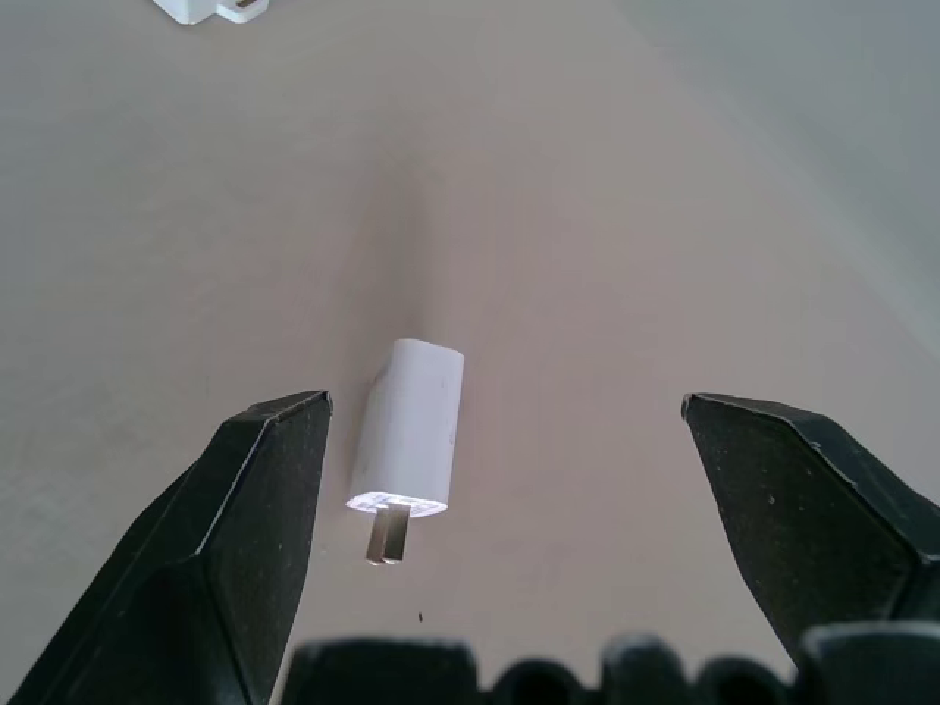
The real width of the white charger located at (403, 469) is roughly 2.6cm.
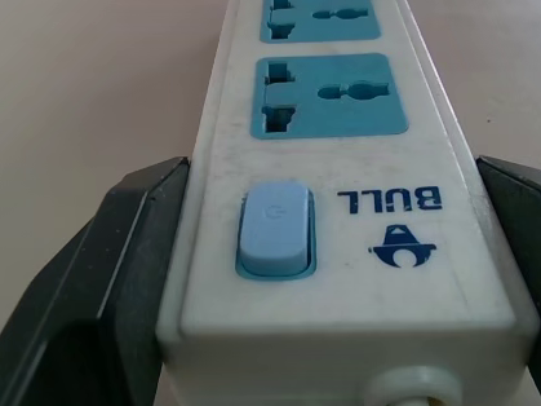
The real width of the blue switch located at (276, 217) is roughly 1.1cm.
